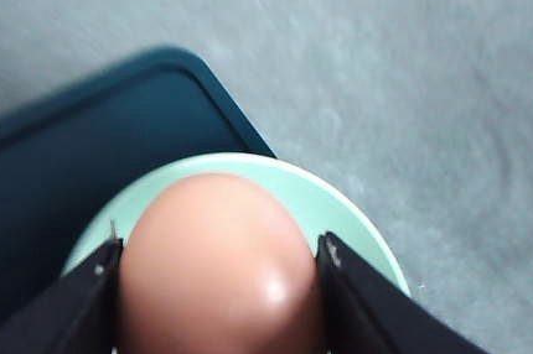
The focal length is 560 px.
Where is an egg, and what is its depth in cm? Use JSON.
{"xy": [222, 336], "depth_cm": 10.0}
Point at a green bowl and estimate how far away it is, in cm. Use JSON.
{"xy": [317, 206], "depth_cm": 24.9}
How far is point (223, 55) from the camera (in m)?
0.340
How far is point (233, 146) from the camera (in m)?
0.310
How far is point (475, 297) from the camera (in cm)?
30.4
